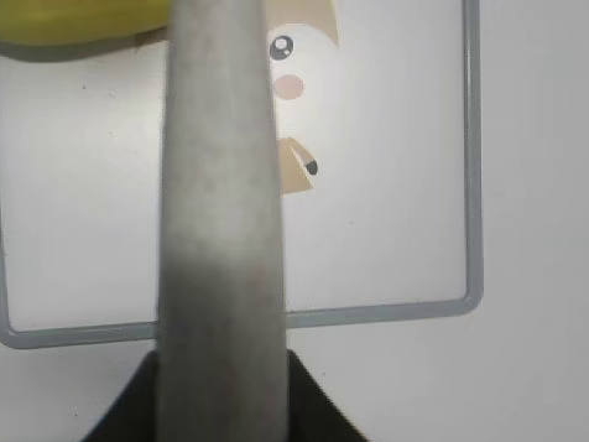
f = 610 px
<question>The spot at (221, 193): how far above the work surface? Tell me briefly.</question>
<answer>Its height is 7.2 inches.</answer>
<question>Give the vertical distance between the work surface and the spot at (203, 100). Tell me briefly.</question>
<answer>Its height is 7.1 inches.</answer>
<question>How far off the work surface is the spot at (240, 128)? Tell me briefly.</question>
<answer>It's 7.2 inches up.</answer>
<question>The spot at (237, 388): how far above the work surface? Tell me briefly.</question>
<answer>Its height is 7.4 inches.</answer>
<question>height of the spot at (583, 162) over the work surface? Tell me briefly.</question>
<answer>It's 0.0 inches up.</answer>
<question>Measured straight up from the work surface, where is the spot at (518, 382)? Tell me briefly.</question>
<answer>Its height is 0.0 inches.</answer>
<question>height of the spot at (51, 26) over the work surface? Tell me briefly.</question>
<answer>Its height is 1.2 inches.</answer>
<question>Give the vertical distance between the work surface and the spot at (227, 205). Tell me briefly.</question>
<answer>It's 7.3 inches up.</answer>
